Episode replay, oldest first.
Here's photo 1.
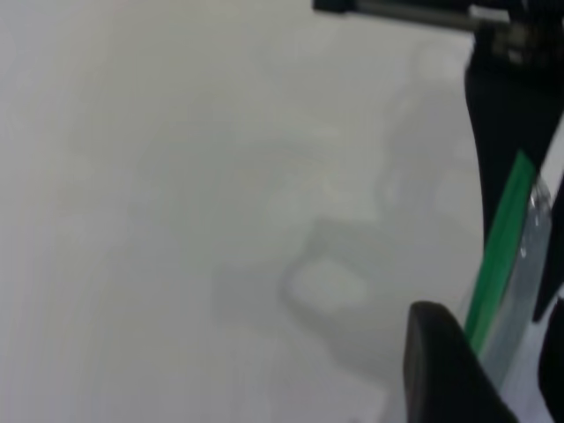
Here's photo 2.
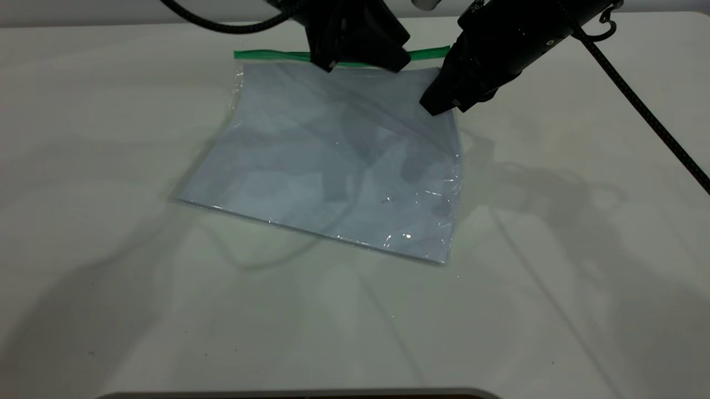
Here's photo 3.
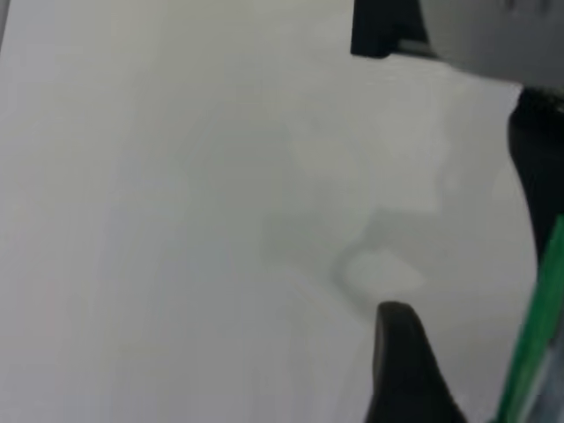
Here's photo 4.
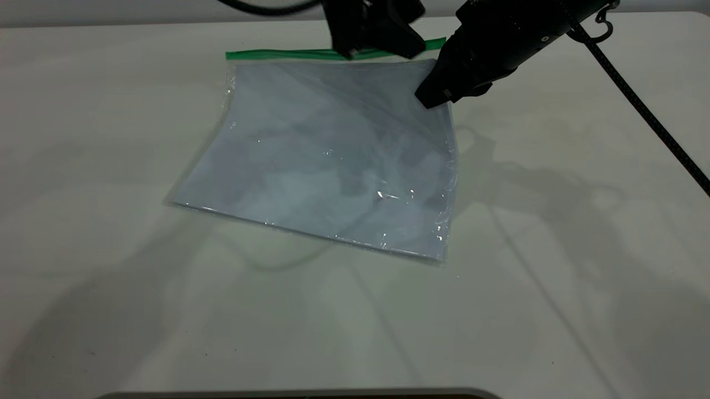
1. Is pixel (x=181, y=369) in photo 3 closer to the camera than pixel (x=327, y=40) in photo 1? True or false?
true
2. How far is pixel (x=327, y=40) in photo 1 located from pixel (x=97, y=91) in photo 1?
15.8 cm
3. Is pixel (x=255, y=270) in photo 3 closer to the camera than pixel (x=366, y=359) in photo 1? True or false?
false
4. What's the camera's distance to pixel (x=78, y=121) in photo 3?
37.5 cm
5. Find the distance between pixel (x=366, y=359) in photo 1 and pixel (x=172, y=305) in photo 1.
10.8 cm
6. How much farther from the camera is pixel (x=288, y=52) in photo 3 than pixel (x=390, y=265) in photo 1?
6.9 cm
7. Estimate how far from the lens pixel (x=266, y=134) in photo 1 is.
33.6 cm
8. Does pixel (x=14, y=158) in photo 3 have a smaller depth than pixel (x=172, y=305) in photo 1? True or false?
false
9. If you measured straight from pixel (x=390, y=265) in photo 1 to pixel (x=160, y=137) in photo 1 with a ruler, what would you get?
16.5 cm
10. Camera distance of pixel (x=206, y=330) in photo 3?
30.5 cm
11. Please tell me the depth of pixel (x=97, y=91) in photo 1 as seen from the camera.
36.6 cm
